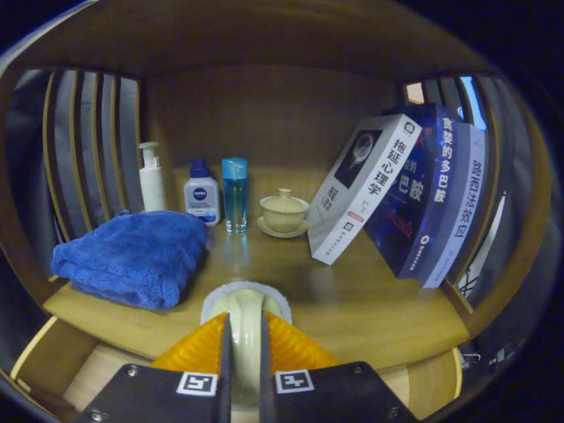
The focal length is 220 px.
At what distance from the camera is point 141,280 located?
0.528 feet

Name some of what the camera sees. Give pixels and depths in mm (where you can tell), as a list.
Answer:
- open wooden drawer (80, 371)
- wooden countertop (348, 304): 219 mm

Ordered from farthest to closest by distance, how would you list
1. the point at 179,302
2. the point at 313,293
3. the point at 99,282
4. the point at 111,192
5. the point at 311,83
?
the point at 311,83 > the point at 111,192 > the point at 313,293 > the point at 179,302 > the point at 99,282

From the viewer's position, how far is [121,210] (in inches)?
12.52

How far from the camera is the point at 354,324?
7.45 inches

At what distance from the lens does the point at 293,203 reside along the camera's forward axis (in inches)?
13.50

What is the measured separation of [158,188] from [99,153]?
132mm

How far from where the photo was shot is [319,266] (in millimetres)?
289

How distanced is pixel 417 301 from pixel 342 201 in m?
0.18

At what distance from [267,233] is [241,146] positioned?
0.638 feet

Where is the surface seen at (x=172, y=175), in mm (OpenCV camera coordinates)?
(-223, -91, 411)

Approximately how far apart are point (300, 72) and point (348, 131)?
0.518ft

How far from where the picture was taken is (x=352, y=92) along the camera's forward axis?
0.35 m

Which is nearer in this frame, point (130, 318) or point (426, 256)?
point (130, 318)

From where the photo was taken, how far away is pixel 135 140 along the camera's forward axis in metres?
0.34

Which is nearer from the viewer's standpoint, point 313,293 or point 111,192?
point 313,293

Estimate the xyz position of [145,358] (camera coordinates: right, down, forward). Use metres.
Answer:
(-0.122, 0.157, 0.129)

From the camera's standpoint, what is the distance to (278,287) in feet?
0.79
